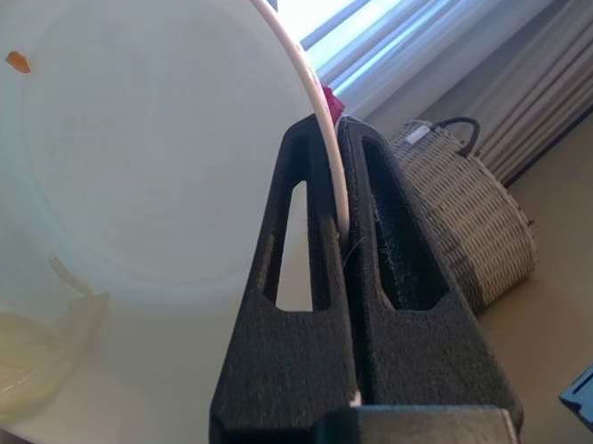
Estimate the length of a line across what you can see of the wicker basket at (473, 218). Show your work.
Actual span ≈ 42.9 cm
Opposite edges: (421, 121), (510, 287)
Apparent span = sqrt((510 - 421)^2 + (287 - 121)^2) = 188 px
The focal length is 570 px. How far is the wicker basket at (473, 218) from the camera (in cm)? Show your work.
Distance = focal length * actual span / apparent span = 570 * 42.9 / 188 = 130.1 cm
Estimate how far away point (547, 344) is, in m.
1.17
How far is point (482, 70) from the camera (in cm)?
170.7
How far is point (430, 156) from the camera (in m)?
1.30
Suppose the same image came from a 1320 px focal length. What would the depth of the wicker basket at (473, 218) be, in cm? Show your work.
Distance = focal length * actual span / apparent span = 1320 * 42.9 / 188 = 301.2 cm
